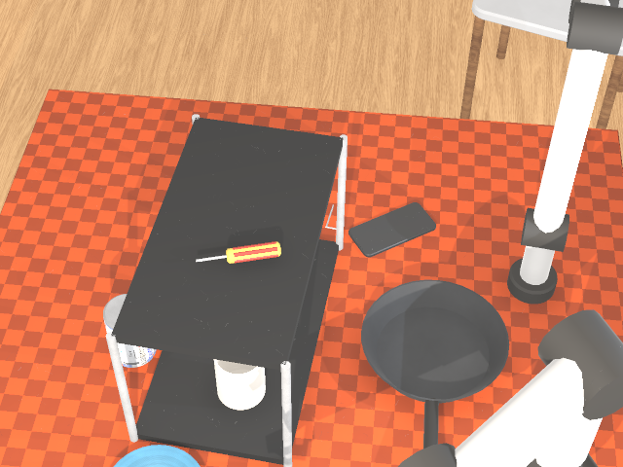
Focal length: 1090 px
[INFO] the phone at (391, 230) or the screwdriver at (249, 253) nearer camera: the screwdriver
[INFO] farther one between point (172, 193) and point (520, 159): point (520, 159)
[INFO] distance from camera to point (473, 59): 2.97m
